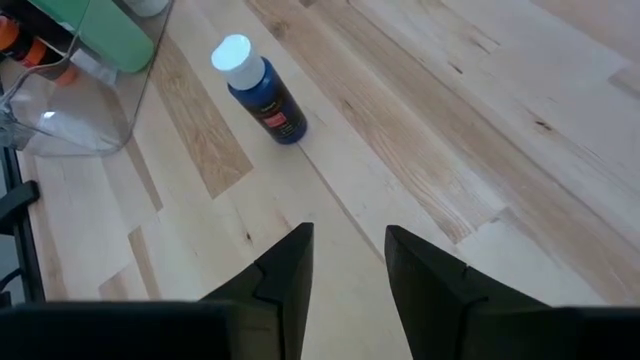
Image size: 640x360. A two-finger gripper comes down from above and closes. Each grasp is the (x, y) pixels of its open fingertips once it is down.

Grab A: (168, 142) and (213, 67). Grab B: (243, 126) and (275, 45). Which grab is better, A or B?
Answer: B

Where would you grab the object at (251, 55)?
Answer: [[223, 109], [287, 58]]

